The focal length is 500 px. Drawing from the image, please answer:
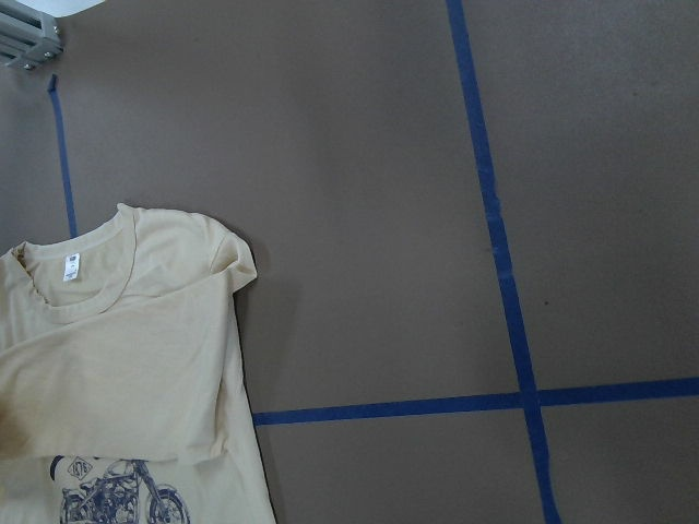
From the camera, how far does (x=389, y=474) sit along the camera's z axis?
35.3 centimetres

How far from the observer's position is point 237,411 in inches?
15.33

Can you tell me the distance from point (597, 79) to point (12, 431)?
24.72 inches

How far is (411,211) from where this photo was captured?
347 millimetres

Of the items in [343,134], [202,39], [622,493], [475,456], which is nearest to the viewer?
[622,493]

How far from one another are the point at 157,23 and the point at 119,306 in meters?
0.26

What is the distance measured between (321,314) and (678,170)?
0.797ft

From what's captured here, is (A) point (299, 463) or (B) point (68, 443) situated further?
(B) point (68, 443)

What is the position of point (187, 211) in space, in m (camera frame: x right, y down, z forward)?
(-0.141, -0.042, 0.435)

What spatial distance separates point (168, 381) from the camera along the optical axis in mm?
439

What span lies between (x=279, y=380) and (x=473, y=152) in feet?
0.73

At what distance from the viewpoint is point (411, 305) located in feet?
1.14

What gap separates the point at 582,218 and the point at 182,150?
32.2 cm

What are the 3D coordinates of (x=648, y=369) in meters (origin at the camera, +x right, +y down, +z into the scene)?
(0.168, 0.062, 0.285)

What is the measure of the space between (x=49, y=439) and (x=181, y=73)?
0.38 meters

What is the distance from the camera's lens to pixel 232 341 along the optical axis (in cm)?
39.9

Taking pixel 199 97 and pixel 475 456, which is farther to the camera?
pixel 199 97

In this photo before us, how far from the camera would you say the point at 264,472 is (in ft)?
1.30

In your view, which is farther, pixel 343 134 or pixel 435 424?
pixel 343 134

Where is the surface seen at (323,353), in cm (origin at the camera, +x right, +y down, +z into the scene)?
(-2.0, 6.9, 37.5)

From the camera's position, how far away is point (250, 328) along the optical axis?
403 mm

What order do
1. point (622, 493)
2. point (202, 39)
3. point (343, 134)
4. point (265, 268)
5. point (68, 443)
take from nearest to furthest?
point (622, 493), point (343, 134), point (265, 268), point (202, 39), point (68, 443)

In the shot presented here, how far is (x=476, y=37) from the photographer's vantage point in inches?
12.89
